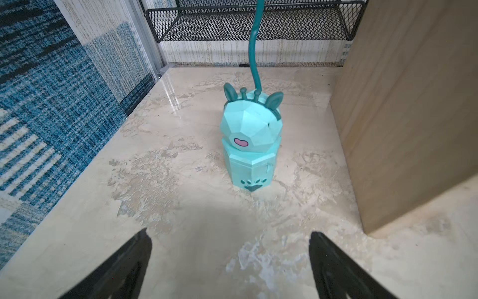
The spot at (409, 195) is sixty-four millimetres above the table.
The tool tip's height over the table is seventy-two millimetres.
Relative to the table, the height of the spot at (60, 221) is zero millimetres.
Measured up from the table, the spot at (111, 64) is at fifty-one millimetres.
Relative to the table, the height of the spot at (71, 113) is thirty-one millimetres.
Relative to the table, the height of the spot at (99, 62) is sixty-four millimetres.
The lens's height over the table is one hundred seventy-six millimetres.
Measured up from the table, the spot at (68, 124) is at twenty-two millimetres.
